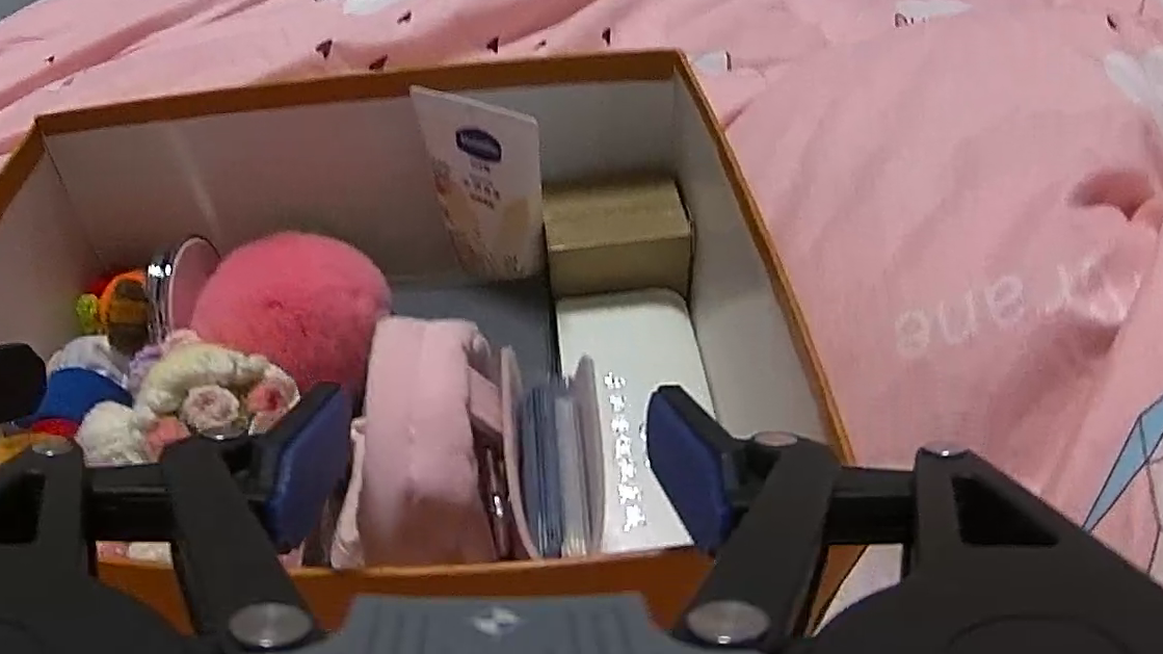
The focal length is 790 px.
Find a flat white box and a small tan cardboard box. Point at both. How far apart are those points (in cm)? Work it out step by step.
Flat white box: pixel (628, 346), depth ≈ 30.6 cm
Small tan cardboard box: pixel (616, 219), depth ≈ 32.0 cm
Difference in the image plane ≈ 5.0 cm
Depth difference = 32.0 - 30.6 = 1.4 cm
Total distance = √(difference in the image plane² + depth difference²) = √(5.0² + 1.4²) = 5.2 cm
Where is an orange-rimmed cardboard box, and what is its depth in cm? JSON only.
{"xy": [766, 244], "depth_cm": 22.0}
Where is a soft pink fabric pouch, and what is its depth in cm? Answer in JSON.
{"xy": [424, 430], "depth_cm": 17.6}
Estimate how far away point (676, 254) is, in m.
0.317
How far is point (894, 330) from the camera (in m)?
0.240
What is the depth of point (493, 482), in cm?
18.1
